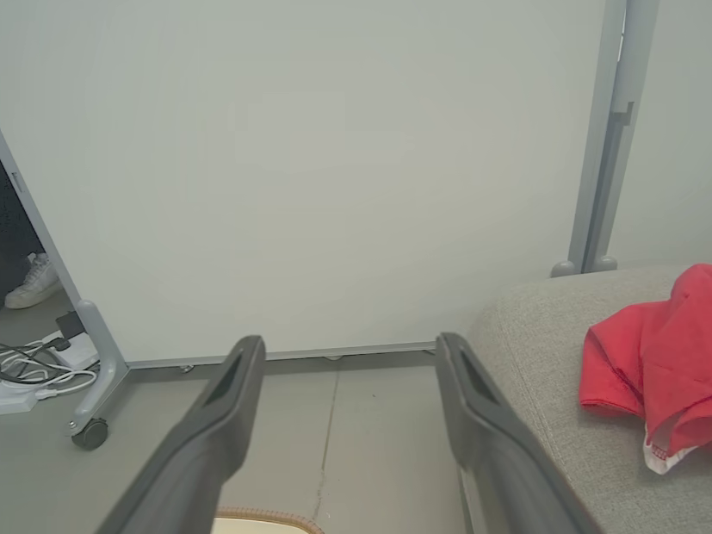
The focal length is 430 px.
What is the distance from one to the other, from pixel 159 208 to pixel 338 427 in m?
0.53

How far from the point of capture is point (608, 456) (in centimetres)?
29.1

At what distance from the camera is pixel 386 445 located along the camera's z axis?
751 mm

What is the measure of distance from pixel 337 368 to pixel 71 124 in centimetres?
68.9

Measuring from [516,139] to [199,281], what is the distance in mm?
631

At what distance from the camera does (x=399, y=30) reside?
25.55 inches

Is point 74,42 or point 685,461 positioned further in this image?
point 74,42

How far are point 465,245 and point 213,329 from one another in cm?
54.3

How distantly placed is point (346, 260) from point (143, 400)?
0.58 m

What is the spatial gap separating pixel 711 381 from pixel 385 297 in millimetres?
628

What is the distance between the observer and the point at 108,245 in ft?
2.64

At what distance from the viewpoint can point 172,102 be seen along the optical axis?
0.69 meters

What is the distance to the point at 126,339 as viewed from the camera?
907 millimetres

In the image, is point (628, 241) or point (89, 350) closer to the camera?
point (628, 241)

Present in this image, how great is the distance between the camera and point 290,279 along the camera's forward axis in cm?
83.1

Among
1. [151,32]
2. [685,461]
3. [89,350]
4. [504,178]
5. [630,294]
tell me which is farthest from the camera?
[89,350]

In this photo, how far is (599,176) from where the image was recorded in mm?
741

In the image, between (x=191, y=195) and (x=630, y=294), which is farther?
(x=191, y=195)

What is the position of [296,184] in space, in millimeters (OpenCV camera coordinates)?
(-104, -141, 748)

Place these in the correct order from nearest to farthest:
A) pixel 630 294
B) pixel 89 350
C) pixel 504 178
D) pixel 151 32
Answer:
pixel 630 294, pixel 151 32, pixel 504 178, pixel 89 350

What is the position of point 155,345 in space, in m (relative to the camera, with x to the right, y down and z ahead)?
(-0.446, 0.175, 0.911)

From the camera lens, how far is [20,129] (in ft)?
2.33

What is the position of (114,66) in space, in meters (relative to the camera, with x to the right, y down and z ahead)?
(-0.375, -0.310, 0.669)
